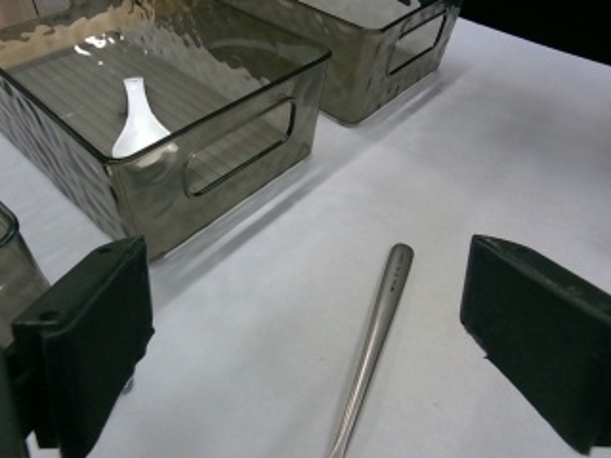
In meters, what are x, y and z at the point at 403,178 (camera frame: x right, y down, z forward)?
(0.069, -0.036, 0.299)

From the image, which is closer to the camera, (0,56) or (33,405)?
(33,405)

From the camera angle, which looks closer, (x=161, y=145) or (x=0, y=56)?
(x=161, y=145)

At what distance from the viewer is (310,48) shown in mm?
255

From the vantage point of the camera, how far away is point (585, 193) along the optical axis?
0.308 m

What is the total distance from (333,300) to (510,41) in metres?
0.405

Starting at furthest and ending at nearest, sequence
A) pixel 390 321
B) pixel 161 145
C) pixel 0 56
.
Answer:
pixel 0 56, pixel 390 321, pixel 161 145

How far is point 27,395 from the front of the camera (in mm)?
59

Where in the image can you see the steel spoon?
[371,338]

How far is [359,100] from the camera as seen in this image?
12.37 inches

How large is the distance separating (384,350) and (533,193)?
6.88 inches

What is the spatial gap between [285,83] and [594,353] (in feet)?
0.634

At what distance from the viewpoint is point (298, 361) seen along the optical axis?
0.654 feet

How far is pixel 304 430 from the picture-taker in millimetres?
179

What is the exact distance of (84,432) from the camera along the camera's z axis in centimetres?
6.5

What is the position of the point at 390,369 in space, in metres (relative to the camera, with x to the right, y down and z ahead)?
(0.041, 0.068, 0.203)

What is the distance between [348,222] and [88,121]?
20.6cm

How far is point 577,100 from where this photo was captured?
39.7 centimetres
